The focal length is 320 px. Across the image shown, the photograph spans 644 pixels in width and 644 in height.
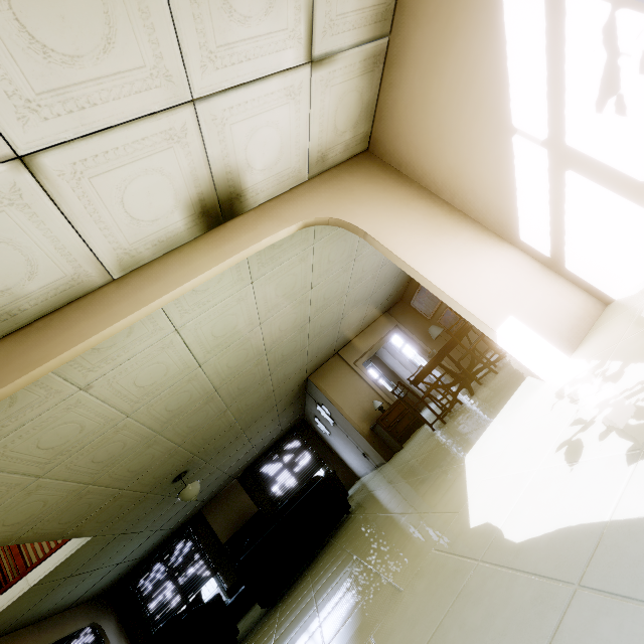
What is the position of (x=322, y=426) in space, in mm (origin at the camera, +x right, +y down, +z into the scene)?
(16, 3358, 10383)

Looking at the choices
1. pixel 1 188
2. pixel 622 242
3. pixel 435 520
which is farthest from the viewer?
pixel 622 242

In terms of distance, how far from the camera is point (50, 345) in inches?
86.4

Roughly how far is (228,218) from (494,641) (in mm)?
3004

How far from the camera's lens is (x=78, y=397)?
314 cm

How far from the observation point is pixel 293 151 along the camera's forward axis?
2889 mm

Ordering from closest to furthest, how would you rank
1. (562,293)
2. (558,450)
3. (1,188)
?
(558,450), (1,188), (562,293)

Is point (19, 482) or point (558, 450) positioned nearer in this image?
point (558, 450)

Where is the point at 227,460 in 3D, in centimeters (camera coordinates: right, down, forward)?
(-248, 365, 848)

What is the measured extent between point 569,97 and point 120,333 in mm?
3929

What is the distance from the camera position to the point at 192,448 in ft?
20.2

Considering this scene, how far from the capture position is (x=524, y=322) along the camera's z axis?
2.54 metres

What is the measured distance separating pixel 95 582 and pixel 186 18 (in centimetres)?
1066

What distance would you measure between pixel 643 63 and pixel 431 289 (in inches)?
68.8

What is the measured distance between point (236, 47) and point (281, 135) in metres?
0.72

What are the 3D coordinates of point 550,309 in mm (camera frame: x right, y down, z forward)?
(1869, -103, 2629)

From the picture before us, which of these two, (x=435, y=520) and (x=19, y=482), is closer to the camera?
(x=435, y=520)

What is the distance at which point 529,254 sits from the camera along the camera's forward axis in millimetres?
2928

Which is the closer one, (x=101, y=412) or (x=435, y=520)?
(x=435, y=520)

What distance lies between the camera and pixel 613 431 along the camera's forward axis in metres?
1.24

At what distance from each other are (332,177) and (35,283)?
2.64 metres

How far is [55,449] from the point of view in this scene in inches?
134

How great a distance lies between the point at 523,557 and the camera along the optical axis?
3.57 ft
